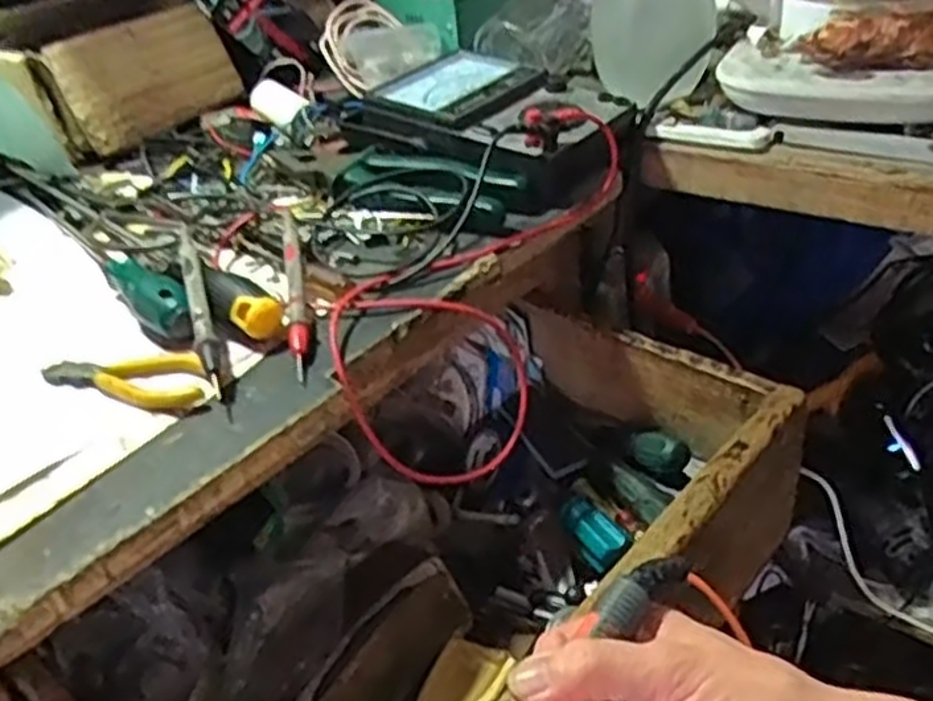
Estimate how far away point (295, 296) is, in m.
0.503
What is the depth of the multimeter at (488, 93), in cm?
62.7
